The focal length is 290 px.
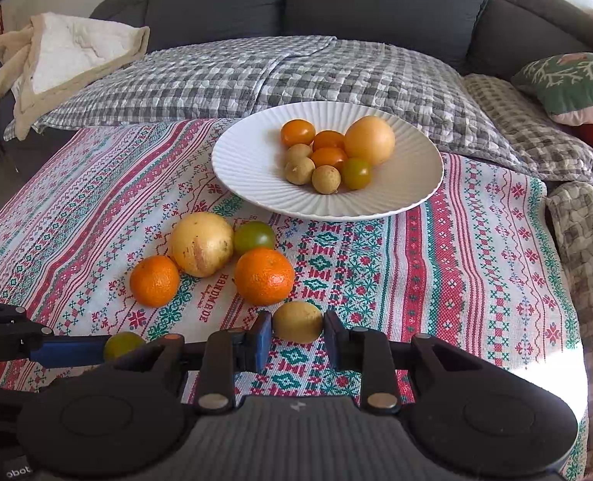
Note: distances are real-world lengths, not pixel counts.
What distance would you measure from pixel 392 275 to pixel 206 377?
14.9 cm

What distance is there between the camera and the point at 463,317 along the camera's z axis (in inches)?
6.49

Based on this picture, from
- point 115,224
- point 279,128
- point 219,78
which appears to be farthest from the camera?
point 219,78

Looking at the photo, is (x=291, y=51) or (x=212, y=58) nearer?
(x=212, y=58)

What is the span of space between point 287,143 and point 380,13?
630 millimetres

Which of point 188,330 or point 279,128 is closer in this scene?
point 188,330

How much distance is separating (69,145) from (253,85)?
39.7 centimetres

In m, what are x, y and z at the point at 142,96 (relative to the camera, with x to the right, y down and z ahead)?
(-0.268, -0.255, 0.402)

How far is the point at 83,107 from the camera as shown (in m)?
0.470

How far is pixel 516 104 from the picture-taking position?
38.0 cm

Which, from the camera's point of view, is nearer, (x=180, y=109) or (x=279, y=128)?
(x=279, y=128)

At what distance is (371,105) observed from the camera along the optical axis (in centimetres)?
31.7

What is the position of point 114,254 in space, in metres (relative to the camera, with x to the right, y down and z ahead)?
(-0.155, 0.011, 0.209)

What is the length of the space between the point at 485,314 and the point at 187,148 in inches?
13.95

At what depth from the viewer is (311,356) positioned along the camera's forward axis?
0.523 ft

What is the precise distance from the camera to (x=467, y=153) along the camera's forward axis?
270mm

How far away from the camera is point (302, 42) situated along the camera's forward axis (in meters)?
0.591

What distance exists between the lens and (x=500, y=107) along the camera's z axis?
389 millimetres

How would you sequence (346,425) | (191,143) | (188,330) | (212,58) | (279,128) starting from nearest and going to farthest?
(346,425) → (188,330) → (279,128) → (191,143) → (212,58)

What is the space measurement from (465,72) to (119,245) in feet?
2.797

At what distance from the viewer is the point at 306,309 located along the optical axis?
0.473ft

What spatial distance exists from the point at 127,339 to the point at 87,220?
0.647 ft

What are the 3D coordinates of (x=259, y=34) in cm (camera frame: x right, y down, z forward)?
(-11.3, -64.6, 71.7)
